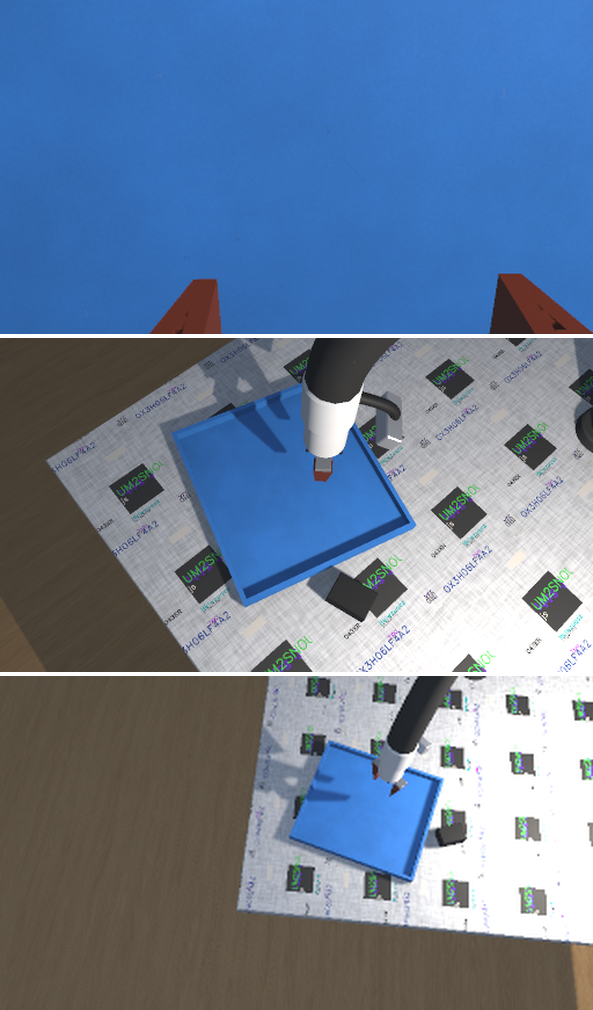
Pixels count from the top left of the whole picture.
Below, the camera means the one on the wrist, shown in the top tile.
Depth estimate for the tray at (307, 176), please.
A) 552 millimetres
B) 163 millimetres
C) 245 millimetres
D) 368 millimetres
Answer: B) 163 millimetres
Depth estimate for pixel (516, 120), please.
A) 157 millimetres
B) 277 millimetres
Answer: A) 157 millimetres
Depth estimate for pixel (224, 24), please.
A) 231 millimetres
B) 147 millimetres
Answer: B) 147 millimetres
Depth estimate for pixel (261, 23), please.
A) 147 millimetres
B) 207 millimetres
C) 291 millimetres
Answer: A) 147 millimetres
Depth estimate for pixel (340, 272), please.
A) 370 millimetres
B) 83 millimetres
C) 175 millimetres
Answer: C) 175 millimetres
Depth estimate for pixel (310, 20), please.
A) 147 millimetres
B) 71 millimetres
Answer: A) 147 millimetres
